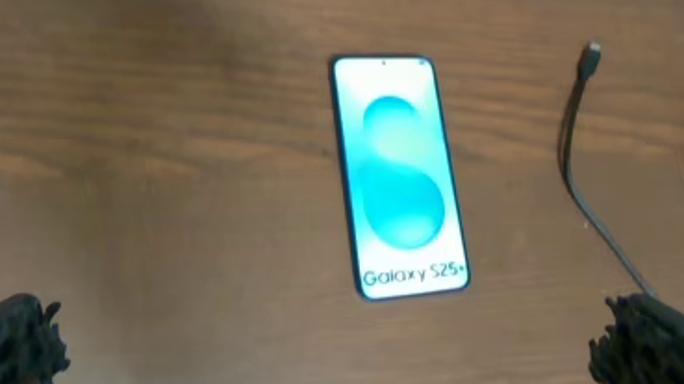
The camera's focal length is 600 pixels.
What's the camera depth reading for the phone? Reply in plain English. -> It's about 39.2 cm away.
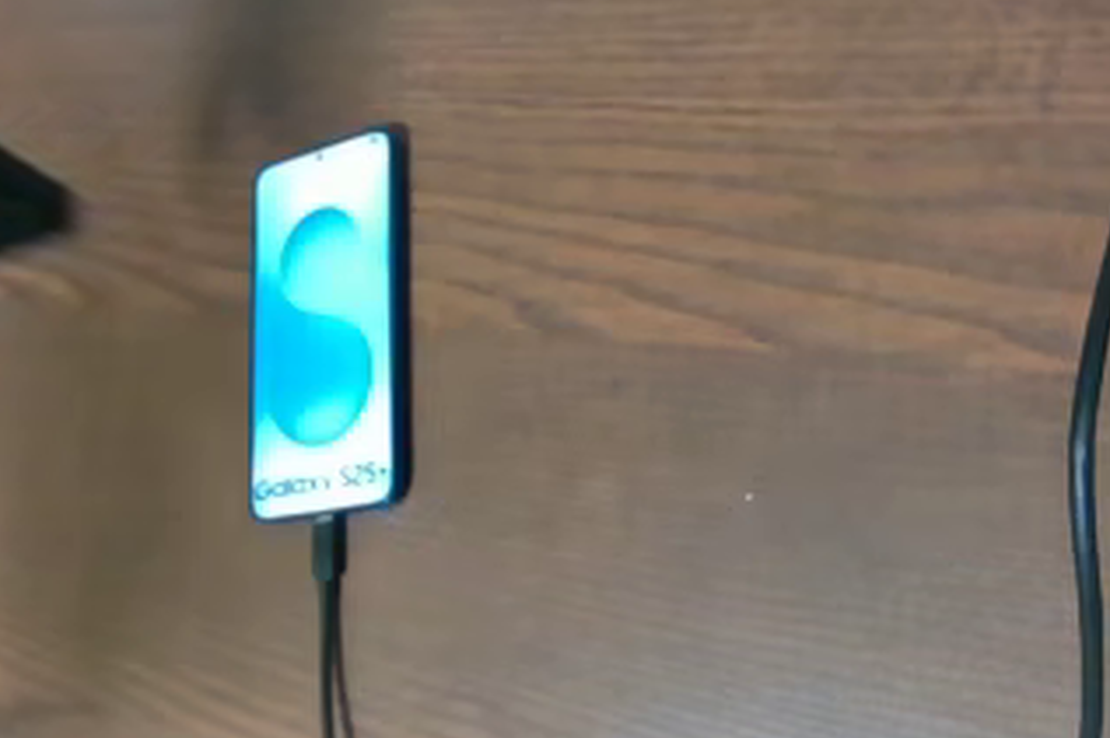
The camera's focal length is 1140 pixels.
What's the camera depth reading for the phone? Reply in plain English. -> It's about 47.1 cm away.
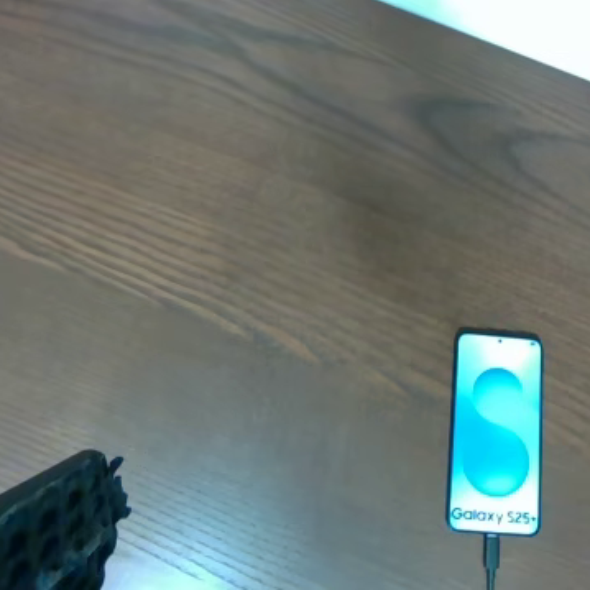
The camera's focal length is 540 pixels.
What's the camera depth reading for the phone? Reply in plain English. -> It's about 44.6 cm away.
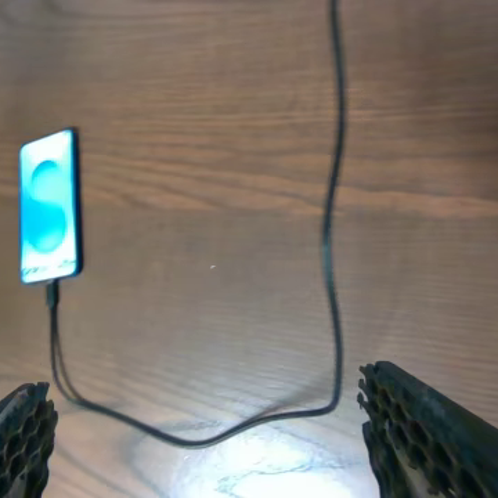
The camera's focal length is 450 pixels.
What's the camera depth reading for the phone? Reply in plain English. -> It's about 47.9 cm away.
